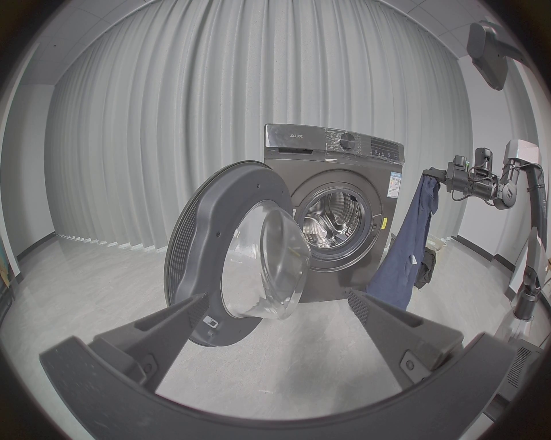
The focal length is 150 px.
how far away is the surface at (246, 182) from the camera in this shot
Options: 171 millimetres | 261 millimetres
Answer: 261 millimetres
how far away is the surface at (333, 238) from the camera in this shot
Options: 707 millimetres | 413 millimetres
Answer: 707 millimetres
how far away is the surface at (323, 104) from the camera in this shot
Options: 1408 millimetres | 513 millimetres | 850 millimetres | 310 millimetres
Answer: 850 millimetres
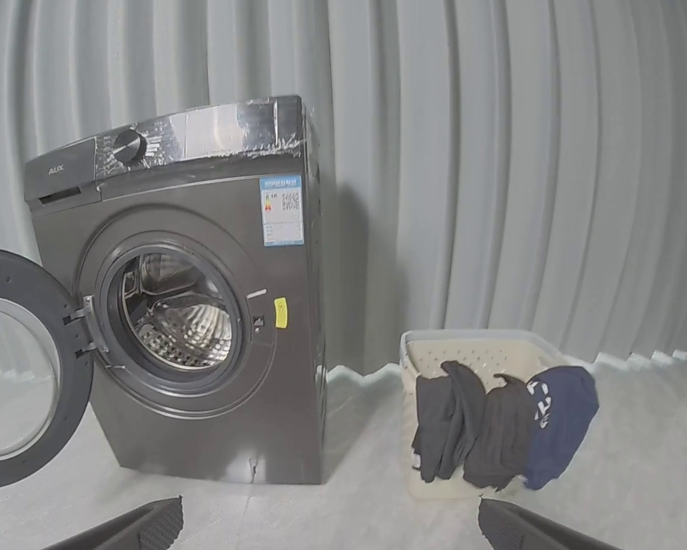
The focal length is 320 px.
how far away is the surface at (612, 377) from the camera in this shot
Options: 536 millimetres | 1161 millimetres
Answer: 1161 millimetres
how far away is the surface at (541, 93) from the camera in this shot
Options: 963 millimetres | 559 millimetres
Answer: 963 millimetres
how far away is the surface at (68, 389) from the camera in this shot
Options: 496 millimetres | 289 millimetres | 849 millimetres | 169 millimetres
Answer: 496 millimetres
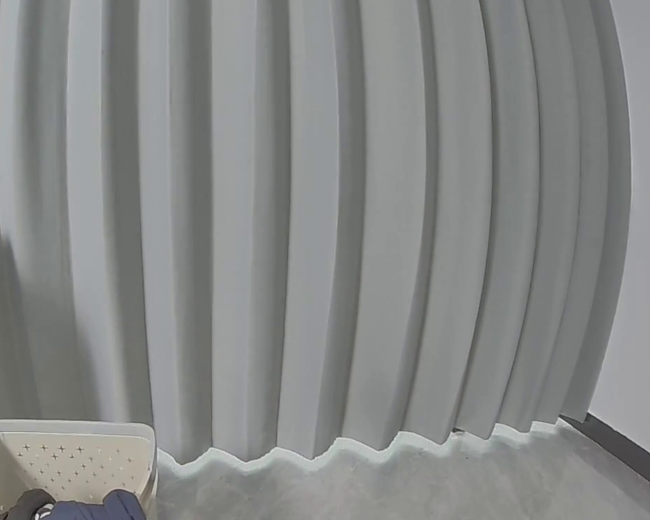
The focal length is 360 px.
how far away is the surface at (84, 282) from the camera in this shot
Options: 835 millimetres | 1198 millimetres | 2467 millimetres | 1719 millimetres
Answer: 835 millimetres
how far away is the surface at (276, 98) from the camera in this shot
Options: 922 millimetres | 1551 millimetres
Answer: 922 millimetres
how far away is the surface at (331, 253) from the camera in this shot
Options: 971 millimetres | 454 millimetres
Answer: 971 millimetres
